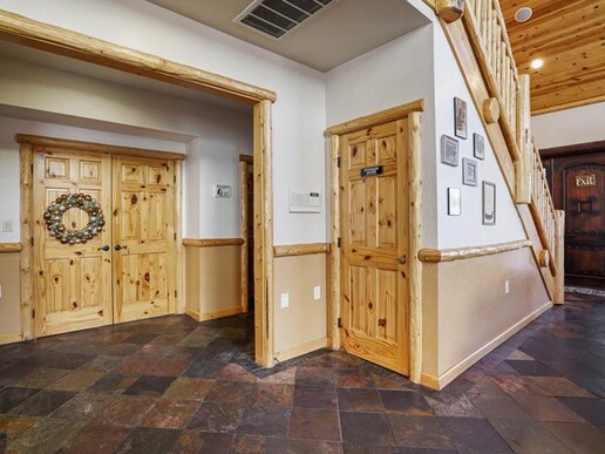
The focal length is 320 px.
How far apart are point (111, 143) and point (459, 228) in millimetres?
3791

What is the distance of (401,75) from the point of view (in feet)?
8.46

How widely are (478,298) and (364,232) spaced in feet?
3.73

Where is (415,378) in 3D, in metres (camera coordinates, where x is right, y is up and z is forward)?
(0.83, -1.13, 2.48)

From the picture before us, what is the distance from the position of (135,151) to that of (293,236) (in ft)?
7.88

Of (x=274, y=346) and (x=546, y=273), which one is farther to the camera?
(x=546, y=273)

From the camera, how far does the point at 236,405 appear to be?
2.12 m

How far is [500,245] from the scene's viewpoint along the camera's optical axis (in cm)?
318

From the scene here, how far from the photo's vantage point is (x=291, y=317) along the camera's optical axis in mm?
2884

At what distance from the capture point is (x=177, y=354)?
2903 mm

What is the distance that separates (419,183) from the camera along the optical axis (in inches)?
96.4

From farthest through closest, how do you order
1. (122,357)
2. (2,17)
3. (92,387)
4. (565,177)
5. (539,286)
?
(565,177) → (539,286) → (122,357) → (92,387) → (2,17)

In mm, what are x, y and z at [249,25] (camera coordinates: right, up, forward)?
(-402, 1492, 2340)

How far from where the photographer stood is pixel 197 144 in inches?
157

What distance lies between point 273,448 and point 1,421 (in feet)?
5.53

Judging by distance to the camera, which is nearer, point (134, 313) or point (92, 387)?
point (92, 387)

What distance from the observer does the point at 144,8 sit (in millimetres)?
2043

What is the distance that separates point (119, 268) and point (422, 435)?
11.7 feet

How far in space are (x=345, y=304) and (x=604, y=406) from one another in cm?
181

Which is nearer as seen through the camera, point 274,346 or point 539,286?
point 274,346

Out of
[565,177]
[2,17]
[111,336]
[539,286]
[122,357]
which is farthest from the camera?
[565,177]

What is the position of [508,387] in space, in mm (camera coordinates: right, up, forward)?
(1482, -1165, 2458)

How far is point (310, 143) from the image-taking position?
3.03 metres
